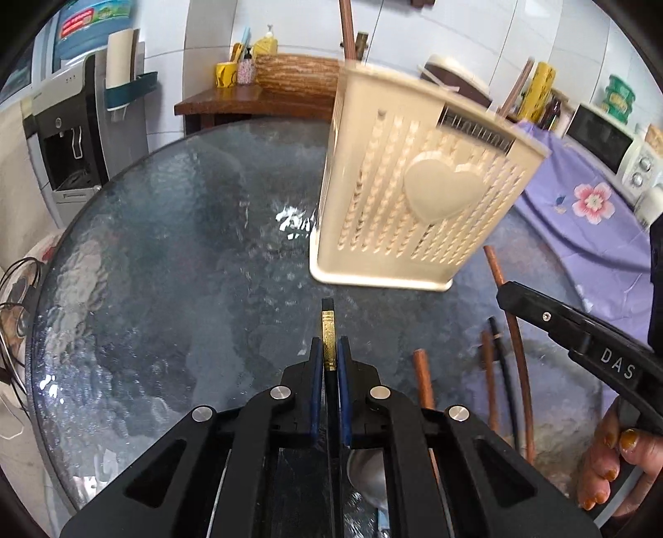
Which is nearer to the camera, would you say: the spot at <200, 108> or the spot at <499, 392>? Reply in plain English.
The spot at <499, 392> is in front.
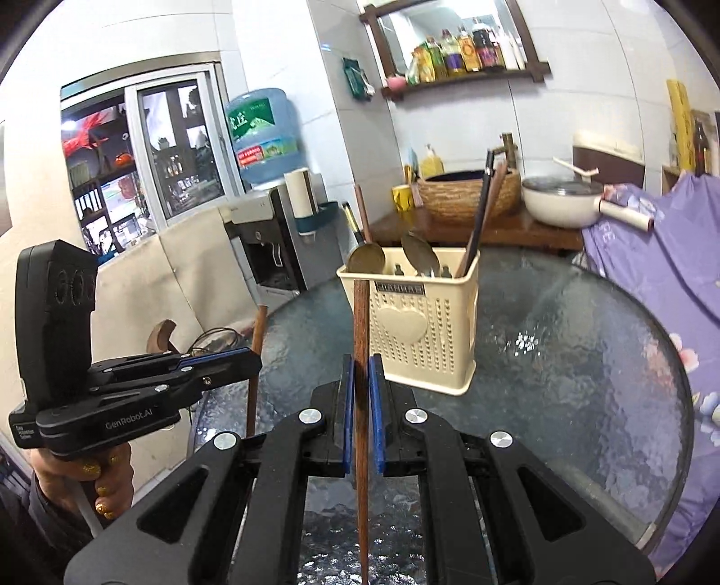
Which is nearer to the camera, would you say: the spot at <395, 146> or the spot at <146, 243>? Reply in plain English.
The spot at <146, 243> is in front.
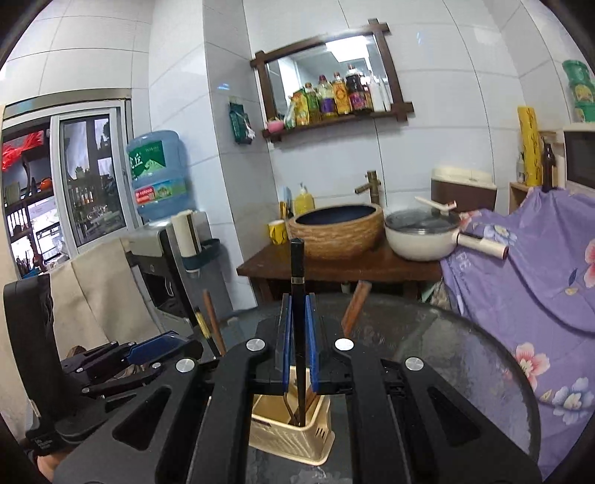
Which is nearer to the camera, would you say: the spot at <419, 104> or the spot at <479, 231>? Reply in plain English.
The spot at <479, 231> is in front.
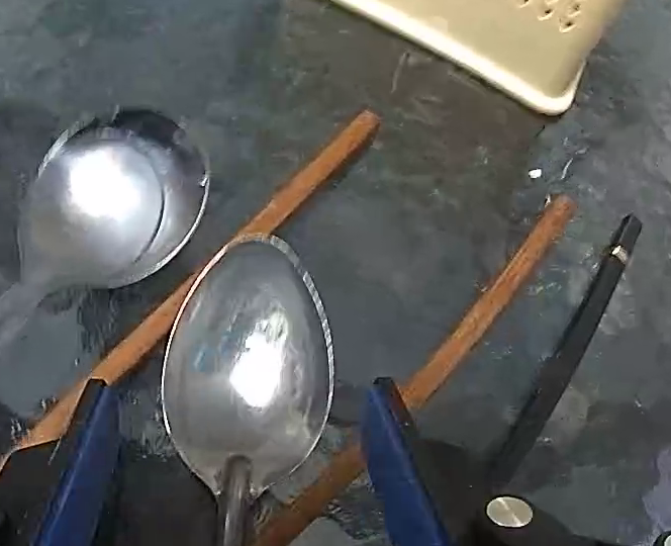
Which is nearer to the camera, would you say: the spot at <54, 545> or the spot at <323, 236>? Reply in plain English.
The spot at <54, 545> is in front.
